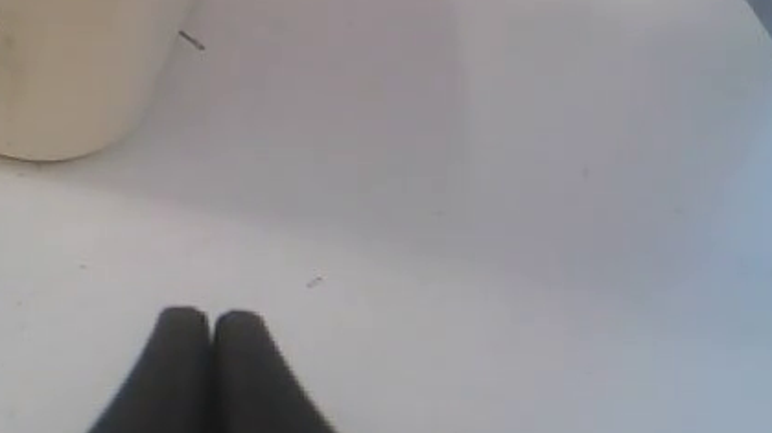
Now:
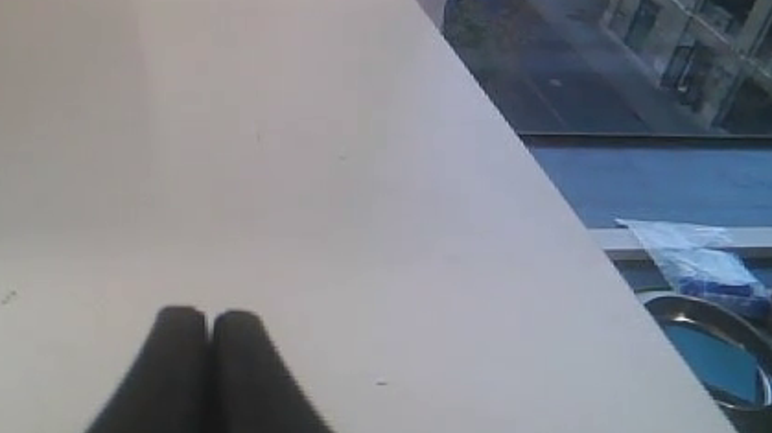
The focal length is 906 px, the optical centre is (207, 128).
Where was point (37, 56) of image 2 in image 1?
[356, 48]
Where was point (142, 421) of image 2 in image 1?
on the gripper
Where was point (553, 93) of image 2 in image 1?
out of view
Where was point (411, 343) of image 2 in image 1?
[745, 428]
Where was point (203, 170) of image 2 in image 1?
[519, 193]
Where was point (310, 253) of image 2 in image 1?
[633, 304]
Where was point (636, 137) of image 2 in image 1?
out of view
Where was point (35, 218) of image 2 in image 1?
[344, 208]
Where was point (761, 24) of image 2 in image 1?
out of view
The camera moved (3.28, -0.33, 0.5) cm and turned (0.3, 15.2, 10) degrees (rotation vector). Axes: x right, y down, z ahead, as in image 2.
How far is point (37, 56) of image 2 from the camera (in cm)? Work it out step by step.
Same point in image 1: (356, 48)
Lens distortion: small
Without the rotation = (356, 48) rotated by (-0.3, -15.2, -10) degrees = (100, 50)
Disparity in x = 100 − 37 = 63 px
Pixels from centre = 100 − 207 = -107 px
Depth = (focal length × move right − pixels from centre × move ahead) ÷ disparity = (906 × 3.28 − (-107) × 0.5) ÷ 63 = (2971.68 − (-53.5)) ÷ 63 = 3025.18 ÷ 63 = 48.0 cm
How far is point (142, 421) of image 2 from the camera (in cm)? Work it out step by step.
Same point in image 1: it moves with the camera, so can't triangulate
Depth ≈ 8.6 cm
